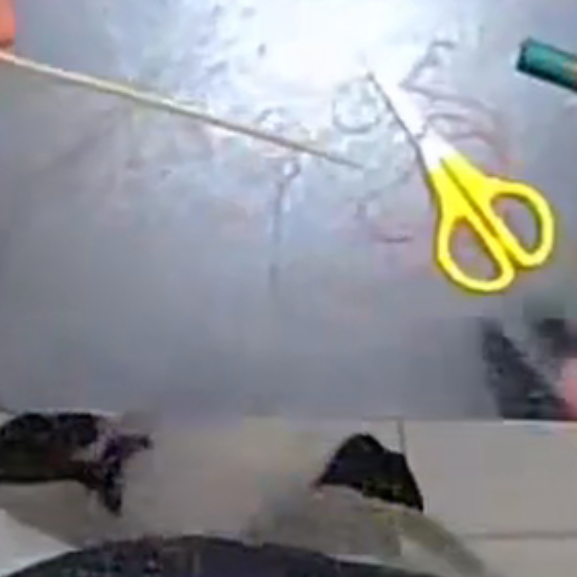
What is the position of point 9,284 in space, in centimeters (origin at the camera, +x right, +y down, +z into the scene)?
(-12.7, -0.2, 68.0)

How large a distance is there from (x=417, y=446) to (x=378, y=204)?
0.840m

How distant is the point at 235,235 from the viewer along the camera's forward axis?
702mm

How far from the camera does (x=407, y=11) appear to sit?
69.9 centimetres

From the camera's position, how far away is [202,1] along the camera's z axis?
683 millimetres

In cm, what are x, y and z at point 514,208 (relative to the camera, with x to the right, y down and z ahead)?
(10.3, -3.7, 69.2)

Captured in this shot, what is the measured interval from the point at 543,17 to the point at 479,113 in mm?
55

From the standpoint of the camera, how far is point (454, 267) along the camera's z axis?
691mm

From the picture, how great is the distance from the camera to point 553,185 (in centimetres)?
70.1

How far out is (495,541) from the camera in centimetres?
149.6

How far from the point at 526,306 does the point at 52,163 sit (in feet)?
0.745

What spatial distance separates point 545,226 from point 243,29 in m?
0.164

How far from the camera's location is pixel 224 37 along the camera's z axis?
68.5cm

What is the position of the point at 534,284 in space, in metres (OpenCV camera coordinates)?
(0.113, -0.002, 0.700)

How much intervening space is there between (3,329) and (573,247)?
264 millimetres

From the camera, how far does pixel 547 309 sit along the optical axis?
70.0cm

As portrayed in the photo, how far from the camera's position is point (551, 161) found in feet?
2.303
